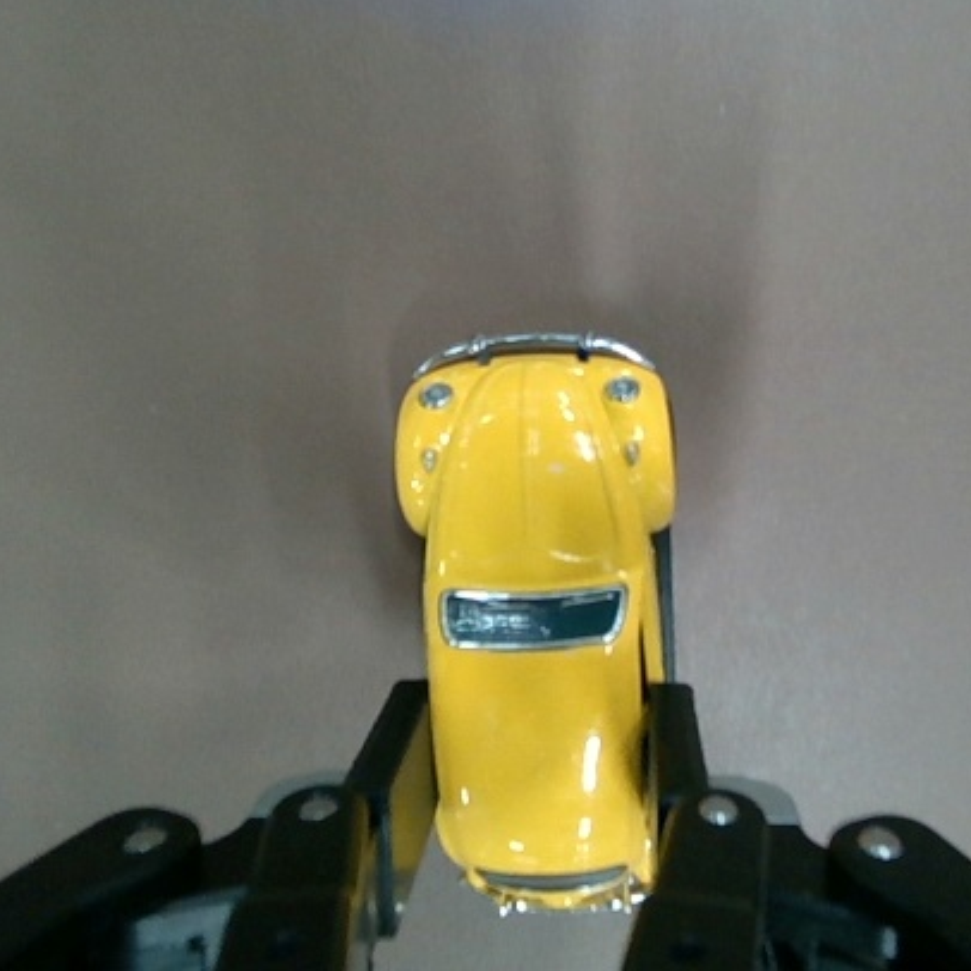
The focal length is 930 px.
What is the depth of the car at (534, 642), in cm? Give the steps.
Actual size: about 9.4 cm
Edge pixels: (534, 333), (534, 910)
Size in the image = 910 - 333 = 577 px
Distance = focal length * actual size / size in the image = 930 * 9.4 / 577 = 15.2 cm
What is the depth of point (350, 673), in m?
0.174
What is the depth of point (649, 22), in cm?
15.2
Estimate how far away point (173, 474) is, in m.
0.164
